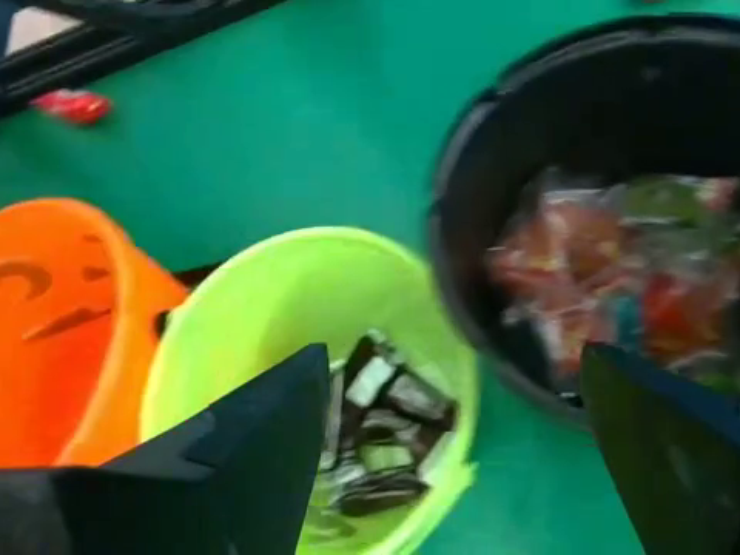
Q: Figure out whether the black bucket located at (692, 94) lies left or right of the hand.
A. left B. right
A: B. right
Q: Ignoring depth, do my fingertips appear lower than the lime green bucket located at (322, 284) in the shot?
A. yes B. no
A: A. yes
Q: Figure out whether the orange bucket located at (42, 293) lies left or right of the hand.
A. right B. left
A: B. left
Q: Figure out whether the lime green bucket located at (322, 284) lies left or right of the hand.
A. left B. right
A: A. left
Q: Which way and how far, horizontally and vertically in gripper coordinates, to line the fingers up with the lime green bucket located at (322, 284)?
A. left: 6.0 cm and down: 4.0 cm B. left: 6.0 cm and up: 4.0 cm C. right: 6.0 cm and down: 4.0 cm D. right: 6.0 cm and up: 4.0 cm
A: A. left: 6.0 cm and down: 4.0 cm
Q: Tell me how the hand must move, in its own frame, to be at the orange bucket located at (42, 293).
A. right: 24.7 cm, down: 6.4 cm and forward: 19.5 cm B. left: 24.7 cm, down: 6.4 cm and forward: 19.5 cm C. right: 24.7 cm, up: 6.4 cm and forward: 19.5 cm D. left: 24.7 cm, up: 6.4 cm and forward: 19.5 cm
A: B. left: 24.7 cm, down: 6.4 cm and forward: 19.5 cm
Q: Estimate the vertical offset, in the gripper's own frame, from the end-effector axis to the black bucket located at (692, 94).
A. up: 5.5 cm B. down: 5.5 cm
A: A. up: 5.5 cm
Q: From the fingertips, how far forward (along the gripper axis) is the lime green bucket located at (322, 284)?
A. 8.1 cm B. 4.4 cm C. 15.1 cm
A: C. 15.1 cm
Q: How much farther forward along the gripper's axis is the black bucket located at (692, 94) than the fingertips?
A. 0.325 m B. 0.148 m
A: B. 0.148 m
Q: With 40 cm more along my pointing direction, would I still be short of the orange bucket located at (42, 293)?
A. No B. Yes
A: A. No
